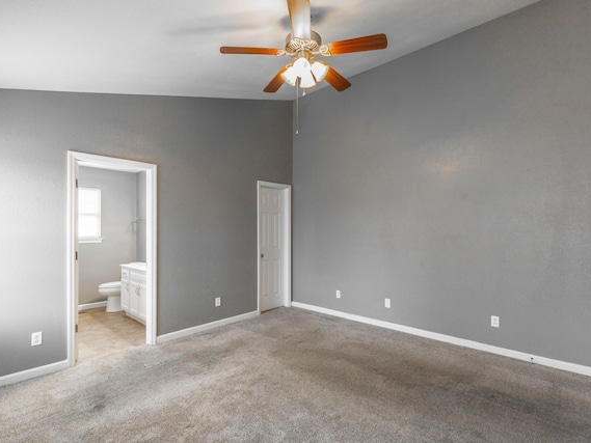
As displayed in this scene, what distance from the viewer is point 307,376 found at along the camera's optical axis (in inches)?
116

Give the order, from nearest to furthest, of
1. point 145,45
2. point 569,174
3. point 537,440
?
point 537,440 < point 145,45 < point 569,174

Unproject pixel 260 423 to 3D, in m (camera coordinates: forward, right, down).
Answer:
(2.22, -0.25, 1.40)

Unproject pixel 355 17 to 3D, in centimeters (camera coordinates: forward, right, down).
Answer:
(298, 56, -190)

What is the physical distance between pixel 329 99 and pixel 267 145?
47.6 inches

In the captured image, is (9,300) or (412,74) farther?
(412,74)

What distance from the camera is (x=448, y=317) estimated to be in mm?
3777

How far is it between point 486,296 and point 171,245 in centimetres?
363

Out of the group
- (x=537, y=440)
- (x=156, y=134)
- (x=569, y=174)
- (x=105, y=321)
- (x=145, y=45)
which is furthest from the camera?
(x=105, y=321)

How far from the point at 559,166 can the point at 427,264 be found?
1639 mm

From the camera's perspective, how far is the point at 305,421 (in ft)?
7.38

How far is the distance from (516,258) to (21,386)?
4768 millimetres

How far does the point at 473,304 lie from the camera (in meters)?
3.60

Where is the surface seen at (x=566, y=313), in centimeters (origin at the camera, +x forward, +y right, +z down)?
(307, 258, 88)

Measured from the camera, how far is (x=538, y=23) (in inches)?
127

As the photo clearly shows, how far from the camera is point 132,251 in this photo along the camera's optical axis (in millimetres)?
5879

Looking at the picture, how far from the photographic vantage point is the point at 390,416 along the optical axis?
2.32m

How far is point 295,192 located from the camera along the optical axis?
17.9ft

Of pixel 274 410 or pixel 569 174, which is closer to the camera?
pixel 274 410

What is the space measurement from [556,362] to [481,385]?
968 mm

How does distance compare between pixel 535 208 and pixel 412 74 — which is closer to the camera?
pixel 535 208

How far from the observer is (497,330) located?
3.44 m

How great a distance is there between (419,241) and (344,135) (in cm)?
191
